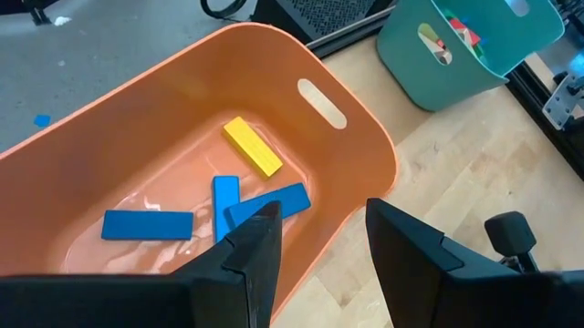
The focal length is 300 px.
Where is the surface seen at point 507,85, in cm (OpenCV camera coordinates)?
(41.0, -15.7, 56.2)

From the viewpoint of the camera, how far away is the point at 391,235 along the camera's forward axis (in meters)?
0.084

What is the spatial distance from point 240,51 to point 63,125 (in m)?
0.141

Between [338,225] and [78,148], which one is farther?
[338,225]

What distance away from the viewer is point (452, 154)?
1.465 feet

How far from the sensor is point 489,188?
452mm

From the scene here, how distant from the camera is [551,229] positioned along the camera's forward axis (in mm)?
474

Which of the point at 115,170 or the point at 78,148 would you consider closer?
the point at 78,148

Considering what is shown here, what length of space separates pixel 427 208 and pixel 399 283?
13.77 inches

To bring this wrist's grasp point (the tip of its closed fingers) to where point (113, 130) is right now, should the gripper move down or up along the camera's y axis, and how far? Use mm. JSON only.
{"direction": "up", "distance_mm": 44}

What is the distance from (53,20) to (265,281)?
1514 mm

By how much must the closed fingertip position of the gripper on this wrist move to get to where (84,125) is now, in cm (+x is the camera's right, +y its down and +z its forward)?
(-13.9, -4.4, 7.0)

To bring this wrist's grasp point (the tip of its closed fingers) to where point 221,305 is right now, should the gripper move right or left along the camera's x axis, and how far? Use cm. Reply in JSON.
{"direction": "left", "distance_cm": 2.1}

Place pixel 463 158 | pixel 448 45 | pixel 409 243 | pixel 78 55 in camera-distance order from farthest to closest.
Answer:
pixel 78 55
pixel 463 158
pixel 448 45
pixel 409 243

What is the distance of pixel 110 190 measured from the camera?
0.258m

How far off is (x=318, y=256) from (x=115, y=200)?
7.29 inches

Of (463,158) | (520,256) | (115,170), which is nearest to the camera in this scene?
(115,170)

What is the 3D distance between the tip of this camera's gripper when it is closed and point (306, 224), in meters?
0.211

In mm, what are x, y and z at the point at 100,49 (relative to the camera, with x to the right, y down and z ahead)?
(-769, -465, 1161)

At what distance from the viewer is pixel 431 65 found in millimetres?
391

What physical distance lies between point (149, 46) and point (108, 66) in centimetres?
18.6

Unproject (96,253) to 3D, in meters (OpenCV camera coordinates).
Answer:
(-0.167, 0.074, 0.247)

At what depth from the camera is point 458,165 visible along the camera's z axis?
44.4 cm

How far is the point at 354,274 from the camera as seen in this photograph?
0.327 m

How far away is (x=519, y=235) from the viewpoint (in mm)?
295

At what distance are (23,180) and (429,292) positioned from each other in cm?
21.8

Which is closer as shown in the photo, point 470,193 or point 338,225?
point 338,225
